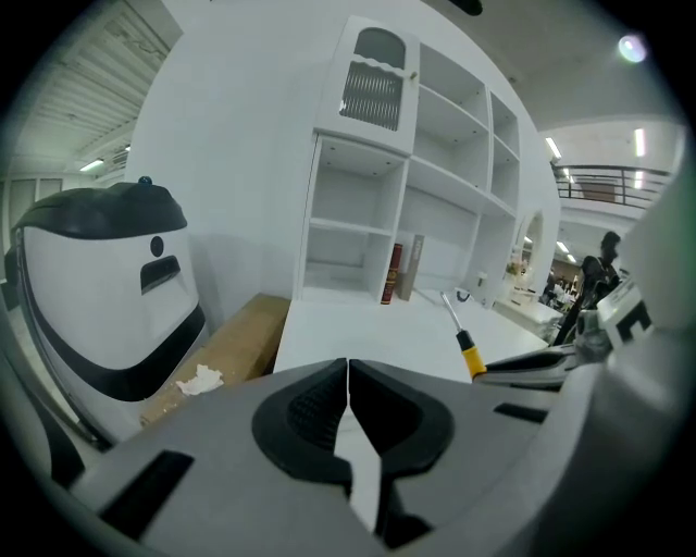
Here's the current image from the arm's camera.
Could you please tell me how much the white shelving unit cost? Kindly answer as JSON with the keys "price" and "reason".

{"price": null, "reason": "The photo does not show what the shelving unit cost, so I can't tell."}

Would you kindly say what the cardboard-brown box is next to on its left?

A black and white robot-like machine

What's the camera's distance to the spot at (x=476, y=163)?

546 millimetres

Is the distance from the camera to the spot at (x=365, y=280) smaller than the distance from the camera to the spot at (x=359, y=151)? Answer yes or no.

No

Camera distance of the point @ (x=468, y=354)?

140 millimetres

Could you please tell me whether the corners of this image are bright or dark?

The corners are dark, as the round wide-angle view fades to black there.

